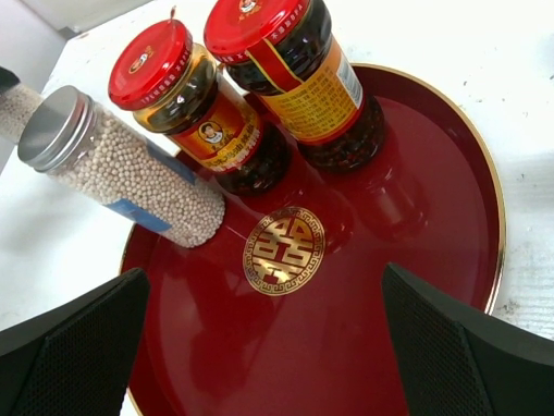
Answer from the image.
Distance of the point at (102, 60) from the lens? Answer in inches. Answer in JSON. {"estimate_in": 25.9}
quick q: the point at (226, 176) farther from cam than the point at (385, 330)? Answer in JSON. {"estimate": true}
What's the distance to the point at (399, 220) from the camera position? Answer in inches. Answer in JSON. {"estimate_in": 11.0}
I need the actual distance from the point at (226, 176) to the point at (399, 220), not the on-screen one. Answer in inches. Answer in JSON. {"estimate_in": 5.2}
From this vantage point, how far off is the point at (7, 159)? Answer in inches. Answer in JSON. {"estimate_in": 29.7}
